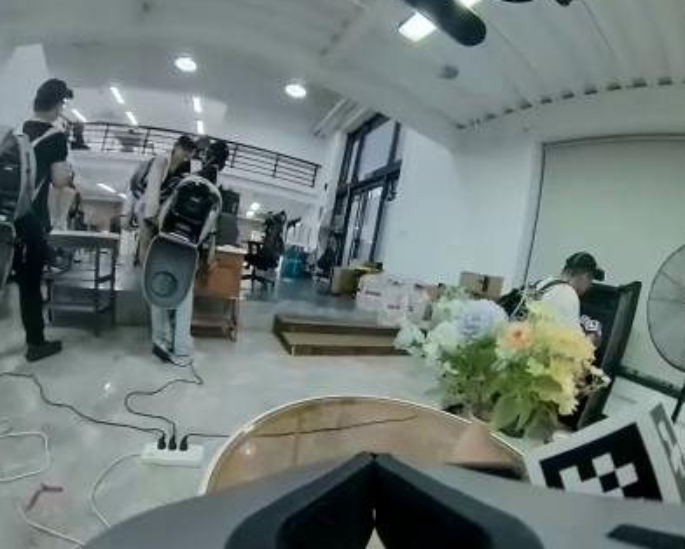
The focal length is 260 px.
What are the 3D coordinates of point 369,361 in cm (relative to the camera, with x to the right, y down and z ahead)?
(22.9, 73.9, 216.2)

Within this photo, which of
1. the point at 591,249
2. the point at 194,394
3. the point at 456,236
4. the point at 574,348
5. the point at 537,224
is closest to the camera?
the point at 574,348

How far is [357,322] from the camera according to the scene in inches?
108.42

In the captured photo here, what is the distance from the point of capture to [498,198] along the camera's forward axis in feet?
8.68

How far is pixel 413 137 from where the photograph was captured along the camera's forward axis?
13.412 ft

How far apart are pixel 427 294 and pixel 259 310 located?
1.92 metres

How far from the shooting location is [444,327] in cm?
30.5

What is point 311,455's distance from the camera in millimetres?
511

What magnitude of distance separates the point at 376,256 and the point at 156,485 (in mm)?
4885

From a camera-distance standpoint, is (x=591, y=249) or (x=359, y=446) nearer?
(x=359, y=446)

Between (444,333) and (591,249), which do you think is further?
(591,249)

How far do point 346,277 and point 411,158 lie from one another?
2210mm

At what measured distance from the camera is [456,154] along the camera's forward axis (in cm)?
325.5

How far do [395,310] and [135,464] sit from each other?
105.65 inches

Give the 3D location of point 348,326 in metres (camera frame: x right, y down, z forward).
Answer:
(0.058, 0.511, 2.590)

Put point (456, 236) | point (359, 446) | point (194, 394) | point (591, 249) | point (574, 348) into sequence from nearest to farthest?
1. point (574, 348)
2. point (359, 446)
3. point (194, 394)
4. point (591, 249)
5. point (456, 236)

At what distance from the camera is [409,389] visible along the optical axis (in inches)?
67.42

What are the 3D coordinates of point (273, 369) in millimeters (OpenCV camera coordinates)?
(-472, 625, 1661)

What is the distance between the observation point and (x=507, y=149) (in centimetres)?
257.3

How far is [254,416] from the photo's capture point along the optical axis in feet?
3.53

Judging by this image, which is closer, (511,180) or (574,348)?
(574,348)

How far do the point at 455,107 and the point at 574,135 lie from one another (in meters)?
1.34

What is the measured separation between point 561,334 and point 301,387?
1.49m
